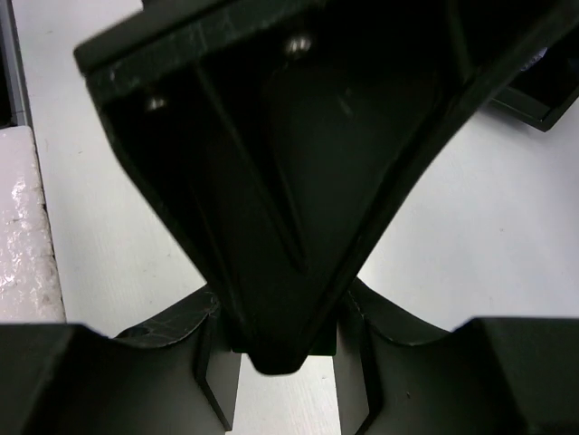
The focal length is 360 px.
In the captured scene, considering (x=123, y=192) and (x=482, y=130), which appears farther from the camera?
(x=482, y=130)

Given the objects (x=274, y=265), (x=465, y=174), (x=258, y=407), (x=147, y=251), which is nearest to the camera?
(x=274, y=265)

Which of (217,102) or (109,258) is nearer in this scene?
(217,102)

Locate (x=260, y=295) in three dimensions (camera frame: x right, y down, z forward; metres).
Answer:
(-0.006, 0.019, 0.086)

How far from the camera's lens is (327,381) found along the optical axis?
1.149ft

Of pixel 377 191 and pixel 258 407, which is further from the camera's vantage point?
pixel 258 407

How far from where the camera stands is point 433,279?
392 millimetres

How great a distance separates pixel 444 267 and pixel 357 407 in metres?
0.355

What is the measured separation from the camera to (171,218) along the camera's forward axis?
74 mm

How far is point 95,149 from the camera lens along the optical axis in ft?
1.269

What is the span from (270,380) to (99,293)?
187 millimetres

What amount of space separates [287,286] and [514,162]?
47.2 cm

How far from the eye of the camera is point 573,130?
0.473 m

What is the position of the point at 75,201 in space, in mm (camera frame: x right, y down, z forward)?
(-220, -15, 369)

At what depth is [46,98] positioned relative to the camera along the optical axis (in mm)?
397

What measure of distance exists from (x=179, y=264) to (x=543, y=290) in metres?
0.408

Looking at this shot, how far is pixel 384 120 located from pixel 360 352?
48 millimetres

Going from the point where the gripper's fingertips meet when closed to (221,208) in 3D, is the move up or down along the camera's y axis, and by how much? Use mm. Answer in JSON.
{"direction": "up", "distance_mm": 22}

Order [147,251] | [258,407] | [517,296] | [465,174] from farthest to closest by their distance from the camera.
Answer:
[465,174] → [517,296] → [147,251] → [258,407]

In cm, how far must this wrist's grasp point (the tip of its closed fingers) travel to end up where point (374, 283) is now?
25.8

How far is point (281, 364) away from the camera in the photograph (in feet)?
0.309

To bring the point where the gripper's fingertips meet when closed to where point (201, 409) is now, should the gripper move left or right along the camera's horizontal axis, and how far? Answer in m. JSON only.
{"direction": "left", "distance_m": 0.018}

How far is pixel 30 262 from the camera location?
13.65 inches

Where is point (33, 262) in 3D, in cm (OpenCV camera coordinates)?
(-25.0, 4.6, 34.7)

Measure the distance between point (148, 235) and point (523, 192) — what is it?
44.4 cm

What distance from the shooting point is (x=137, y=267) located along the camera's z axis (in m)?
0.358

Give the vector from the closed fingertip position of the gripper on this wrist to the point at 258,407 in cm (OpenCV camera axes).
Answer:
(-2.7, 16.1, 18.7)
